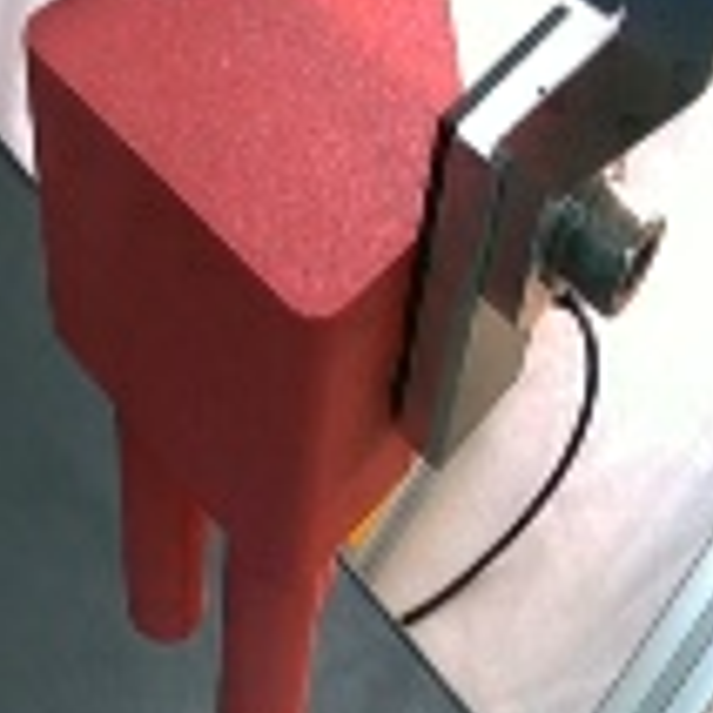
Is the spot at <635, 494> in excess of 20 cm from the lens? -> yes
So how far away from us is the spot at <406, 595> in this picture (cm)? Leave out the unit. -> 63
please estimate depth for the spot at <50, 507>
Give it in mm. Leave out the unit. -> 521
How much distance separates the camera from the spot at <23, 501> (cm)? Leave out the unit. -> 52
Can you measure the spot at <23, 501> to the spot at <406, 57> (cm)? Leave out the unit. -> 44
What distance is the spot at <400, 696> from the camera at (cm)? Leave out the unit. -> 51
